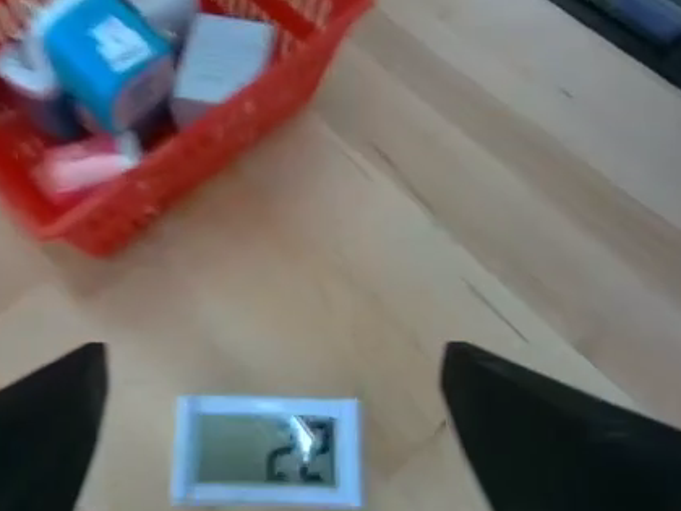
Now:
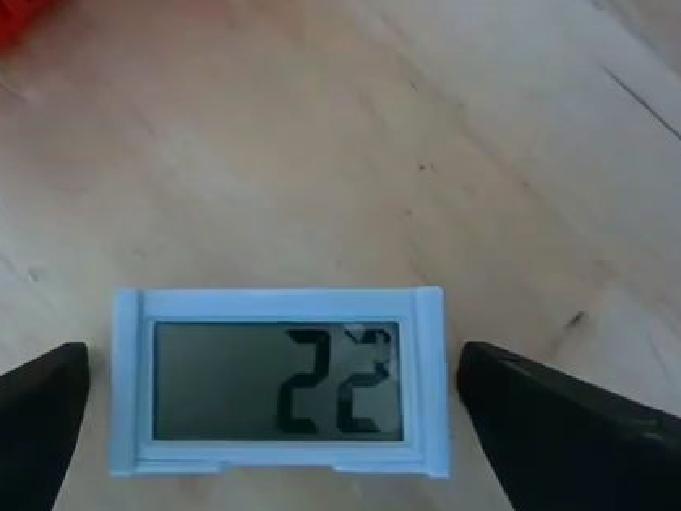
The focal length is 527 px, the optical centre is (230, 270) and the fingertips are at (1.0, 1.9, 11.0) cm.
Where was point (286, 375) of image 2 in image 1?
[272, 447]
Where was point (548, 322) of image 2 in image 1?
[429, 423]
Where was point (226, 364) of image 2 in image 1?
[239, 440]
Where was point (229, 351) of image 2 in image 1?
[241, 432]
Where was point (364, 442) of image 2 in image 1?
[314, 486]
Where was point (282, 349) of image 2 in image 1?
[271, 432]
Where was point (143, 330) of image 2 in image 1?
[193, 418]
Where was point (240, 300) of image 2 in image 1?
[248, 404]
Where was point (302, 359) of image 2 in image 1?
[282, 438]
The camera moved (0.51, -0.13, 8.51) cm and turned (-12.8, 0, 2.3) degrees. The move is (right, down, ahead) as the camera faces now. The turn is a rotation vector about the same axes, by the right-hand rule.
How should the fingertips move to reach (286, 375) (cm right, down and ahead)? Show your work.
In image 1: (272, 447)
Lens distortion: small
With the camera's turn undone = (272, 447) rotated by (12.8, 0, -2.3) degrees = (274, 322)
Parallax in y = 322 − 375 = -53 px
Pixels from centre = 322 − 270 = 52 px
Depth = (focal length × move down − pixels from centre × move ahead) / parallax = (527 × (-0.13) − 52 × 8.51) / (-53) = (-68.51 − 442.52) / (-53) = -511.03 / (-53) = 9.6 cm
Right of the camera = (x − centre x) × depth / focal length = (286 − 230) × 9.6 / 527 = 1.0 cm
Down from the camera = (y − centre y) × depth / focal length = (375 − 270) × 9.6 / 527 = 1.9 cm
From the fingertips = (right, down, depth) − fingertips = (1.0, 1.9, 9.6) − (1.0, 1.9, 11.0) = (0.0, 0.0, -1.4) cm
Is that point where the fingertips would close? yes
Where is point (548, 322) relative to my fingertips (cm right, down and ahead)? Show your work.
In image 1: (429, 423)
Lens distortion: small
With the camera's turn undone = (429, 423) rotated by (12.8, 0, -2.3) degrees = (425, 294)
Parallax in x = 425 − 548 = -123 px
Pixels from centre = 425 − 230 = 195 px
Depth = (focal length × move right − pixels from centre × move ahead) / parallax = (527 × 0.51 − 195 × 8.51) / (-123) = (268.77 − 1659.45) / (-123) = -1390.68 / (-123) = 11.3 cm
Right of the camera = (x − centre x) × depth / focal length = (548 − 230) × 11.3 / 527 = 6.8 cm
Down from the camera = (y − centre y) × depth / focal length = (322 − 270) × 11.3 / 527 = 1.1 cm
From the fingertips = (right, down, depth) − fingertips = (6.8, 1.1, 11.3) − (1.0, 1.9, 11.0) = (5.8, -0.8, 0.3) cm
Is that point where the fingertips would close? no
